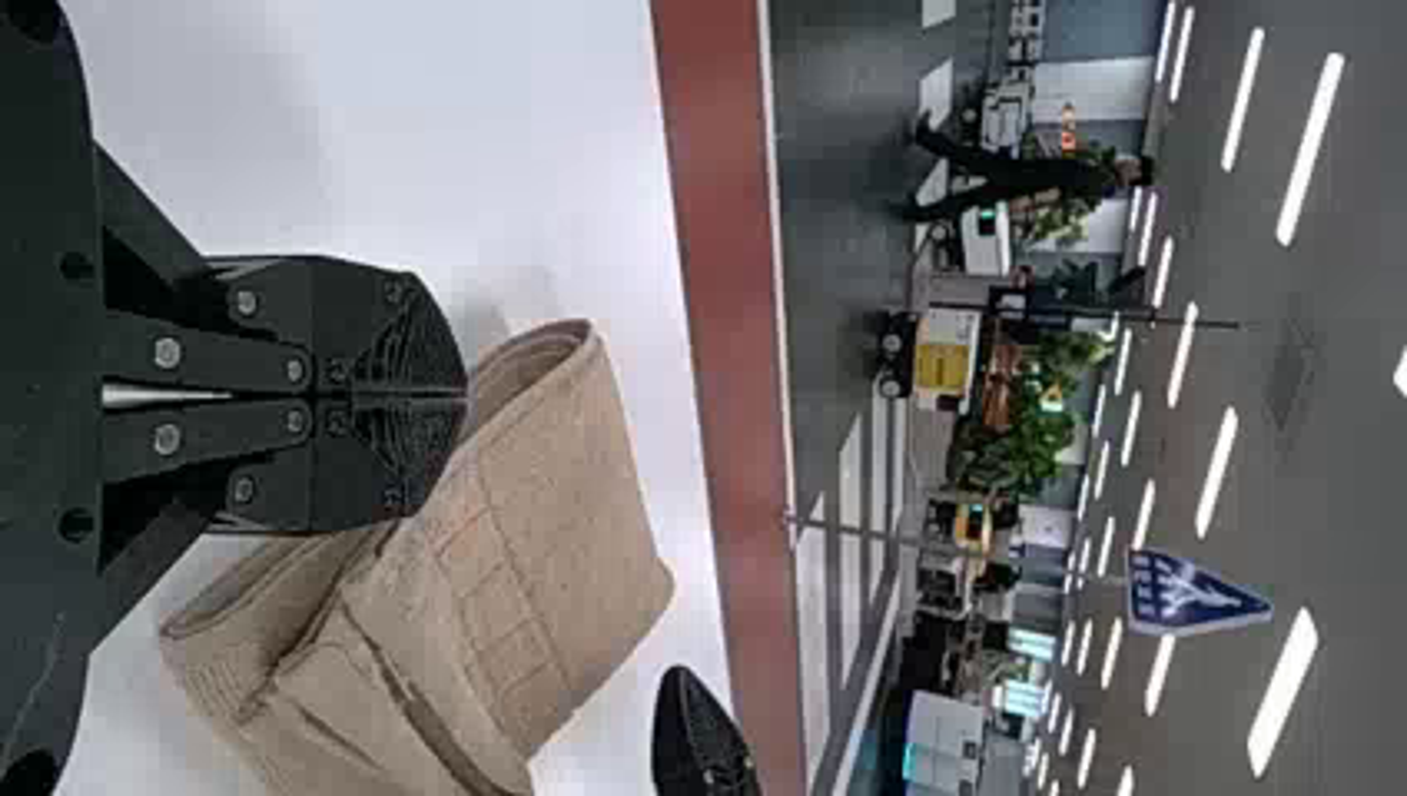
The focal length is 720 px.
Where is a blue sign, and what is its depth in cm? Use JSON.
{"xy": [1186, 601], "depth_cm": 282.1}
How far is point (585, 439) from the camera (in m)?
0.333
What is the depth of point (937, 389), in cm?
531.1
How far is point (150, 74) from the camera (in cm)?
20.0
